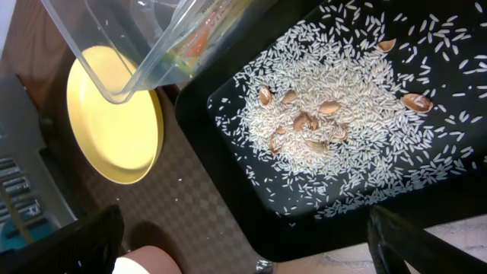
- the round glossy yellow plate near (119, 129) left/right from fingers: 17.6 centimeters left
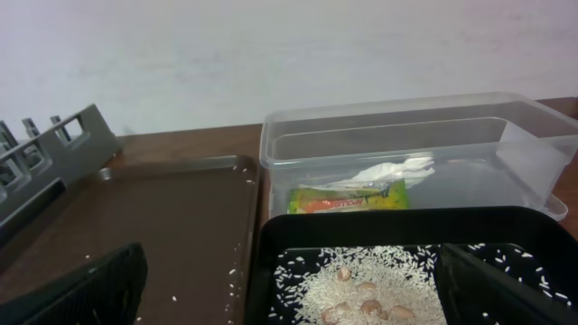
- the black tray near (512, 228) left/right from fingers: 21.7 centimeters right
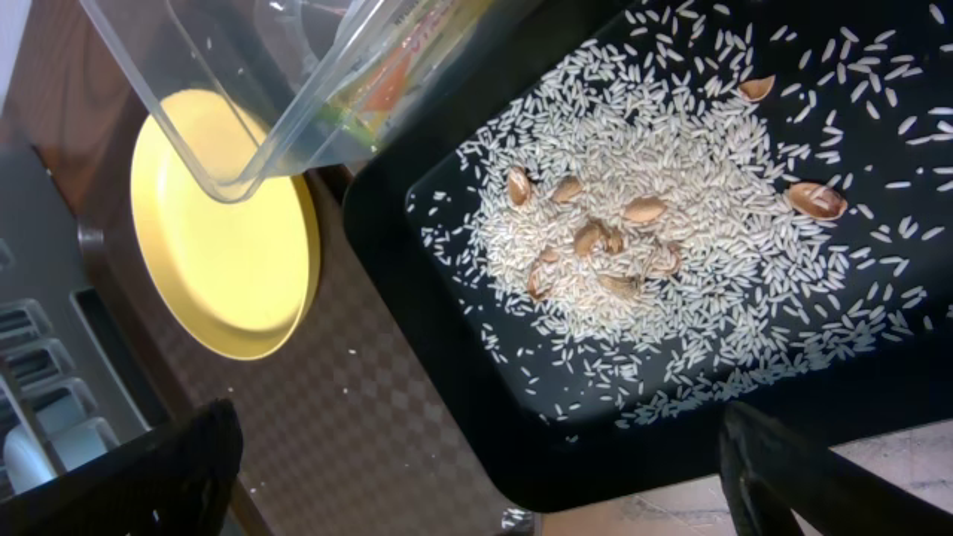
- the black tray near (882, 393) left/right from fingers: 15.0 centimeters right
